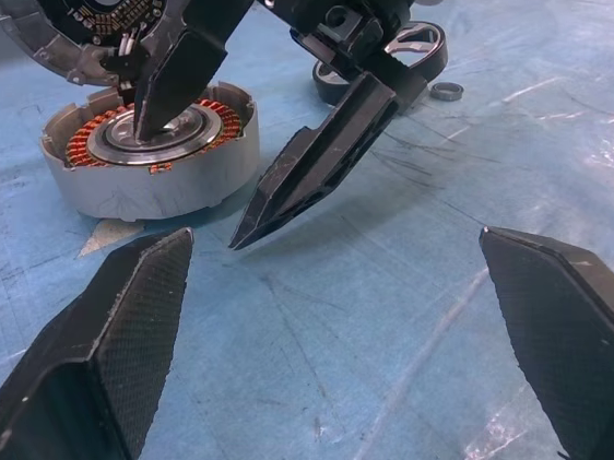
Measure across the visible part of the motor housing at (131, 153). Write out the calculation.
True size ≈ 8.6 cm
Edge pixels: (45, 159), (259, 146)
Size in the image = sqrt((259 - 45)^2 + (159 - 146)^2) = 214 px
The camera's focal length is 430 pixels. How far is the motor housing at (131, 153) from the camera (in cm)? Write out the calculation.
Distance = focal length * true size / size in the image = 430 * 8.6 / 214 = 17.3 cm
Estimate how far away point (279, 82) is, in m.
0.302
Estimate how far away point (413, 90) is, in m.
0.141
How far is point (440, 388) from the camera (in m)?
0.119
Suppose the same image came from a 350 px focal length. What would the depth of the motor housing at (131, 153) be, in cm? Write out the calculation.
Distance = focal length * true size / size in the image = 350 * 8.6 / 214 = 14.1 cm
